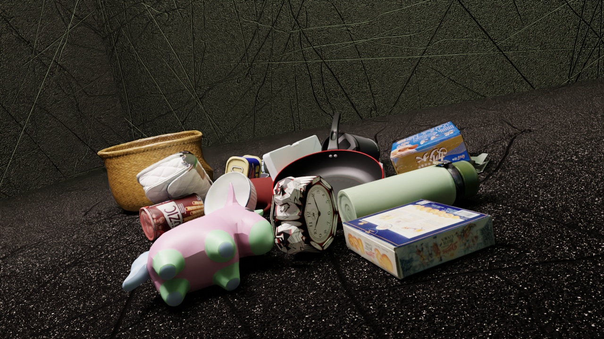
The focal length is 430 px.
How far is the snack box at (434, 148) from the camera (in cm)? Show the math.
Opposite edges: (393, 166), (463, 140)
Physical size across the line of sight ≈ 17.5 cm
Apparent size = √((463 - 393)² + (166 - 140)²) = 75 px
Depth = focal length · physical size / apparent size = 430 · 17.5 / 75 = 100.3 cm
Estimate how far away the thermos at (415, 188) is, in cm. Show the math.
Opposite edges: (337, 201), (479, 179)
Physical size across the line of sight ≈ 23.5 cm
Apparent size = √((479 - 337)² + (201 - 179)²) = 144 px
Depth = focal length · physical size / apparent size = 430 · 23.5 / 144 = 70.2 cm
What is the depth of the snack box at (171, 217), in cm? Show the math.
Opposite edges: (141, 225), (203, 209)
Physical size across the line of sight ≈ 13.9 cm
Apparent size = √((203 - 141)² + (225 - 209)²) = 64 px
Depth = focal length · physical size / apparent size = 430 · 13.9 / 64 = 93.4 cm
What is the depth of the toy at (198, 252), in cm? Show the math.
Opposite edges: (124, 290), (238, 202)
Physical size across the line of sight ≈ 20.8 cm
Apparent size = √((238 - 124)² + (290 - 202)²) = 144 px
Depth = focal length · physical size / apparent size = 430 · 20.8 / 144 = 62.1 cm
